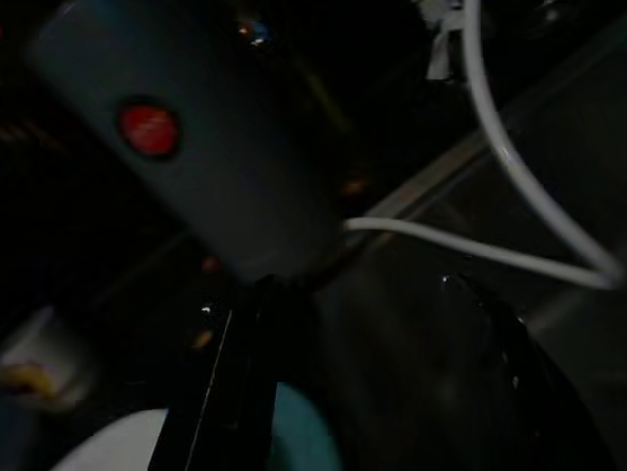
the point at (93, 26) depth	27.9 centimetres
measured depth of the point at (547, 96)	39.2 centimetres
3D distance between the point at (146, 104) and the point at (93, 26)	5.1 centimetres
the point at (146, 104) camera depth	29.6 centimetres
